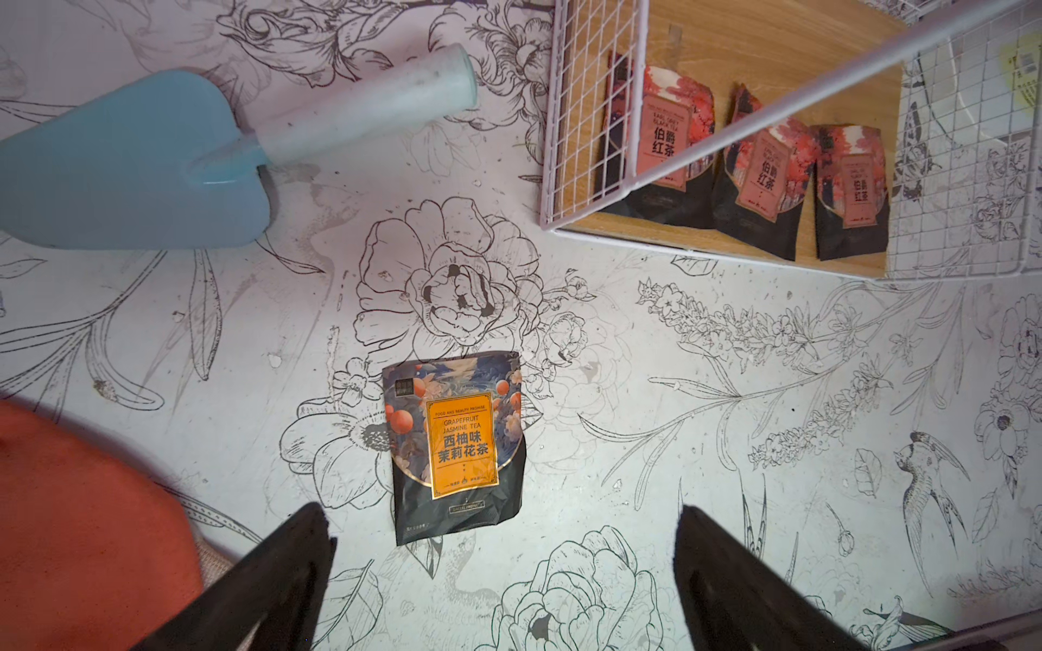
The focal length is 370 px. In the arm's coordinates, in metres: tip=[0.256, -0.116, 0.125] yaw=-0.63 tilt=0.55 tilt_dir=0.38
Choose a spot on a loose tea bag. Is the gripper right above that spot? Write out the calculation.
Loose tea bag: pixel (453, 448)
Going straight down, the gripper lands at: (442, 418)
Error right in the picture ≈ 0.006 m
Error up in the picture ≈ -0.017 m
Picture right, in the arm's axes = (cos(yaw), sin(yaw)) = (cos(-0.63), sin(-0.63)) = (0.808, -0.589)
Picture up, in the arm's axes = (-sin(yaw), cos(yaw)) = (0.589, 0.808)
Move = error right · picture right + error up · picture up = 0.006 · (0.808, -0.589) + (-0.017) · (0.589, 0.808) = (-0.005, -0.017) m
Target = tip + move = (0.256, -0.116) + (-0.005, -0.017) = (0.251, -0.133) m
Length of the move = √((-0.005)² + (-0.017)²) = 0.018 m
Lined up (within 0.02 m)? 0.018 < 0.02, so yes
